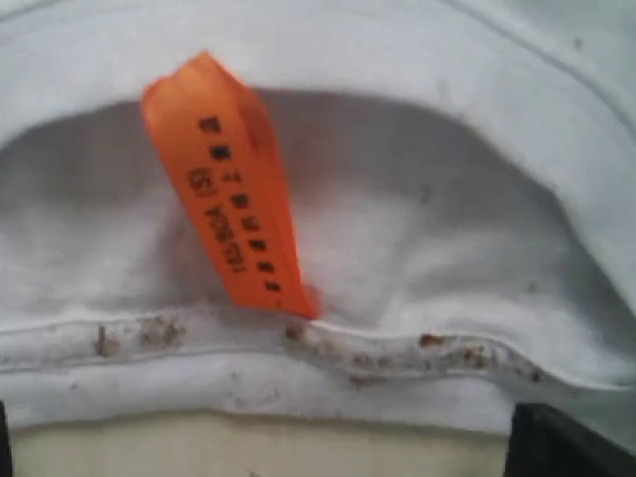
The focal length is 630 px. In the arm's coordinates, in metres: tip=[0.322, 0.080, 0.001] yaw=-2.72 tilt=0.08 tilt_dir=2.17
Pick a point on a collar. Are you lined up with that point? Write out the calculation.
Collar: pixel (234, 358)
Spot straight below the gripper: (263, 400)
Offset right in the image: about -0.006 m
Offset up in the image: about 0.011 m
Image right, in the arm's axes = (cos(yaw), sin(yaw)) = (cos(-2.72), sin(-2.72)) = (-0.912, -0.409)
Image up, in the arm's axes = (-sin(yaw), cos(yaw)) = (0.409, -0.912)
Move = offset right * image right + offset up * image up = -0.006 * (-0.912, -0.409) + 0.011 * (0.409, -0.912) = (0.010, -0.008) m
Goal = tip + move = (0.322, 0.080) + (0.010, -0.008) = (0.332, 0.072) m
Length of the move = sqrt(0.010^2 + (-0.008)^2) = 0.013 m
Lined up (within 0.02 m)? 0.013 < 0.02, so yes
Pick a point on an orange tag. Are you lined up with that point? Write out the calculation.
Orange tag: pixel (234, 192)
Spot straight below the gripper: (263, 400)
Offset right in the image: about -0.005 m
Offset up in the image: about 0.049 m
Image right, in the arm's axes = (cos(yaw), sin(yaw)) = (cos(-2.72), sin(-2.72)) = (-0.912, -0.409)
Image up, in the arm's axes = (-sin(yaw), cos(yaw)) = (0.409, -0.912)
Move = offset right * image right + offset up * image up = -0.005 * (-0.912, -0.409) + 0.049 * (0.409, -0.912) = (0.025, -0.043) m
Goal = tip + move = (0.322, 0.080) + (0.025, -0.043) = (0.347, 0.037) m
Length of the move = sqrt(0.025^2 + (-0.043)^2) = 0.050 m
Lined up (within 0.02 m)? 0.050 >= 0.02, so no
